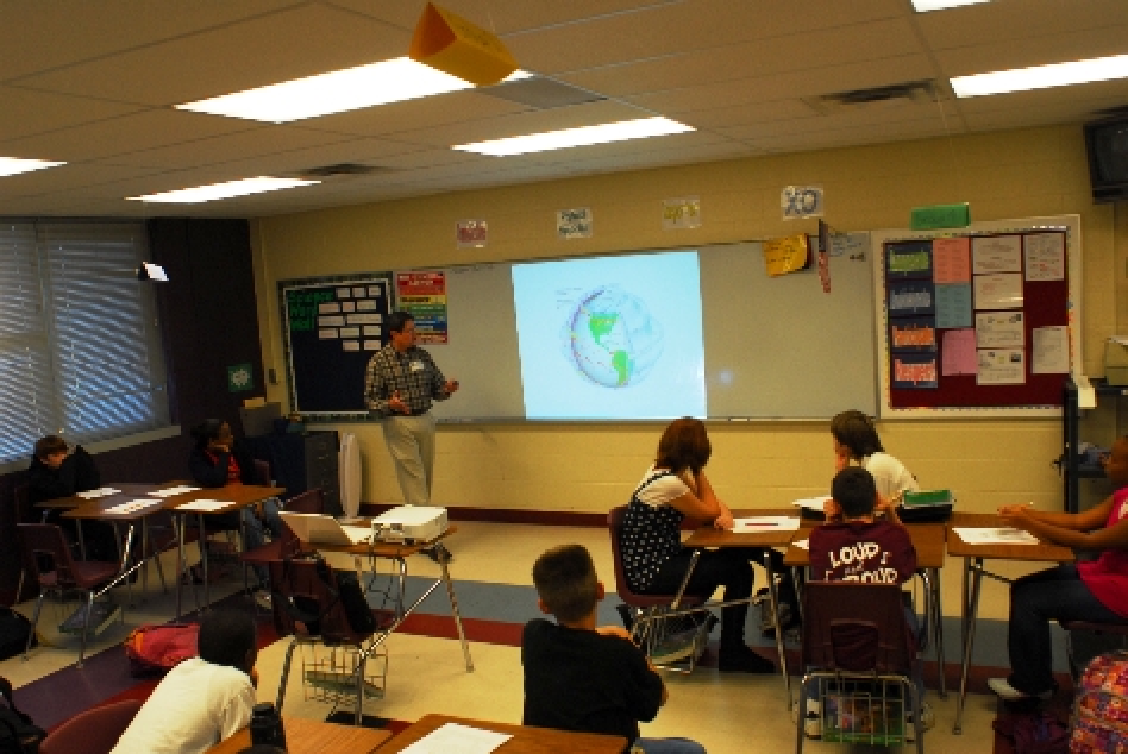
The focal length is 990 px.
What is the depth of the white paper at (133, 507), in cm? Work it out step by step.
Opposite edges: (107, 514), (158, 498)
True size ≈ 31.3 cm
Size in the image = √((158 − 107)² + (514 − 498)²) = 53 px
Distance from the camera = focal length × true size / size in the image = 990 × 31.3 / 53 = 584.7 cm
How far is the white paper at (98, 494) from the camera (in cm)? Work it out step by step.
Opposite edges: (77, 497), (117, 488)
True size ≈ 26.3 cm
Size in the image = √((117 − 77)² + (497 − 488)²) = 41 px
Distance from the camera = focal length × true size / size in the image = 990 × 26.3 / 41 = 635.0 cm
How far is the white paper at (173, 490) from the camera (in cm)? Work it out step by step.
Opposite edges: (149, 495), (200, 487)
True size ≈ 32.3 cm
Size in the image = √((200 − 149)² + (495 − 487)²) = 52 px
Distance from the camera = focal length × true size / size in the image = 990 × 32.3 / 52 = 614.9 cm
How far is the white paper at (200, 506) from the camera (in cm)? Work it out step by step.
Opposite edges: (177, 505), (234, 505)
True size ≈ 33.1 cm
Size in the image = 234 − 177 = 57 px
Distance from the camera = focal length × true size / size in the image = 990 × 33.1 / 57 = 574.9 cm
